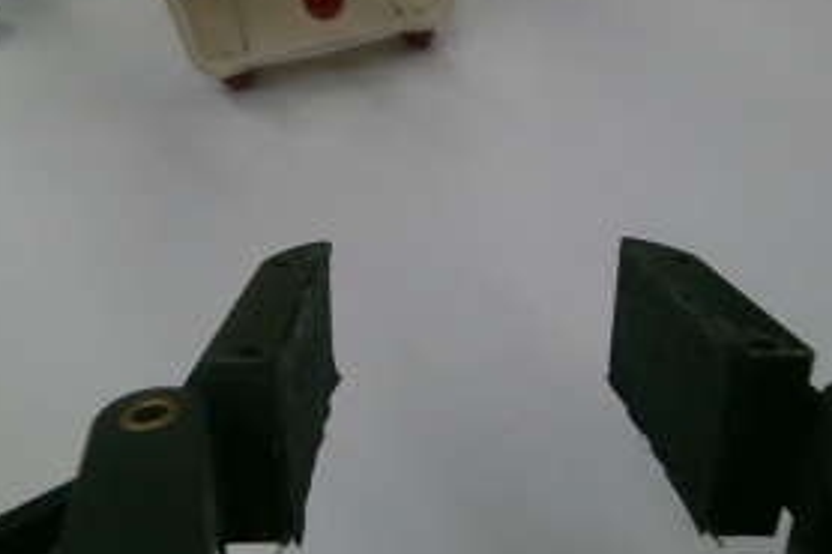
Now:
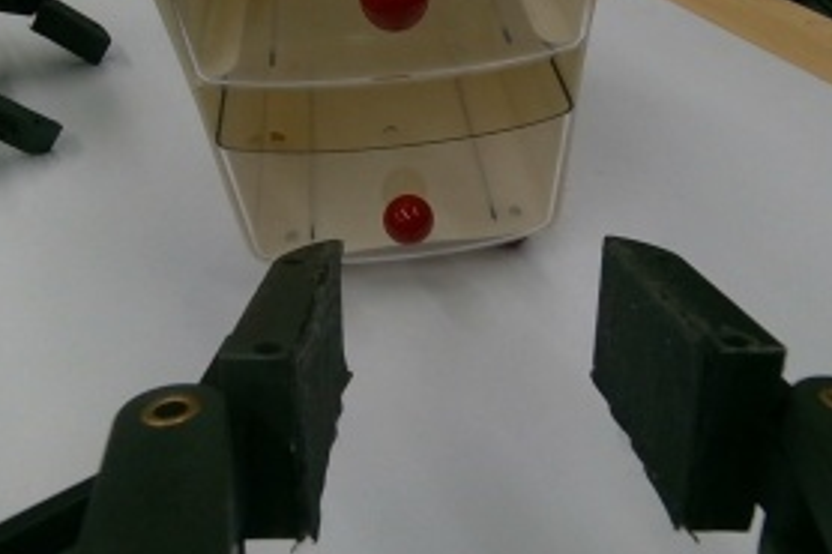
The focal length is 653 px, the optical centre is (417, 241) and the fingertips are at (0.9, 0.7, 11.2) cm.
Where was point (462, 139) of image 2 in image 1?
out of view
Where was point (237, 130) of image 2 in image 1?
out of view
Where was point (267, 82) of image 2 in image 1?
out of view
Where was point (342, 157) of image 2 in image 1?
out of view
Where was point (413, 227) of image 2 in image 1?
[328, 2]
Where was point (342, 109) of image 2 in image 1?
out of view
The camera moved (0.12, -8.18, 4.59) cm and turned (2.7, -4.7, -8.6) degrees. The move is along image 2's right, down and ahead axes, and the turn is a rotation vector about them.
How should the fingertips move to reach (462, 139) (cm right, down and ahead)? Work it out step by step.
Same point in image 1: out of view, so can't triangulate
Estimated depth ≈ 22.3 cm
Right of the camera = (x - centre x) · depth / focal length = (462 - 417) · 22.3 / 653 = 1.5 cm
Down from the camera = (y - centre y) · depth / focal length = (139 - 241) · 22.3 / 653 = -3.5 cm
From the fingertips = (right, down, depth) - fingertips = (1.5, -3.5, 22.3) - (0.9, 0.7, 11.2) = (0.6, -4.2, 11.1) cm
Between the fingers? no
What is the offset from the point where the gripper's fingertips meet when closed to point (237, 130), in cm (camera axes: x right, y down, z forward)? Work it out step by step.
Same point in image 1: out of view, so can't triangulate
Estimated depth ≈ 20.8 cm
Right of the camera = (x - centre x) · depth / focal length = (237 - 417) · 20.8 / 653 = -5.7 cm
Down from the camera = (y - centre y) · depth / focal length = (130 - 241) · 20.8 / 653 = -3.5 cm
From the fingertips = (right, down, depth) - fingertips = (-5.7, -3.5, 20.8) - (0.9, 0.7, 11.2) = (-6.6, -4.2, 9.6) cm
Between the fingers? no
